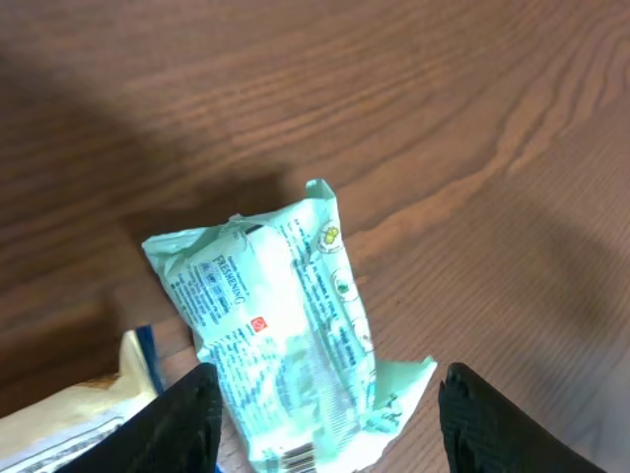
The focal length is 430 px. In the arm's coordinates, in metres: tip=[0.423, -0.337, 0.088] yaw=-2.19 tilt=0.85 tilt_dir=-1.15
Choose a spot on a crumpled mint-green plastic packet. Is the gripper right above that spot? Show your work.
Crumpled mint-green plastic packet: at (284, 322)
Spot straight below the gripper: (233, 372)
Offset right in the picture ≈ 0.014 m
Offset up in the picture ≈ 0.018 m
Picture right, in the arm's axes = (cos(yaw), sin(yaw)) = (cos(-2.19), sin(-2.19)) = (-0.580, -0.814)
Picture up, in the arm's axes = (-sin(yaw), cos(yaw)) = (0.814, -0.580)
Move = offset right × picture right + offset up × picture up = 0.014 × (-0.580, -0.814) + 0.018 × (0.814, -0.580) = (0.007, -0.022) m
Goal = tip + move = (0.423, -0.337) + (0.007, -0.022) = (0.430, -0.359) m
Distance to move = √(0.007² + (-0.022)²) = 0.023 m
Lined up (within 0.02 m)? 0.023 ≥ 0.02, so no
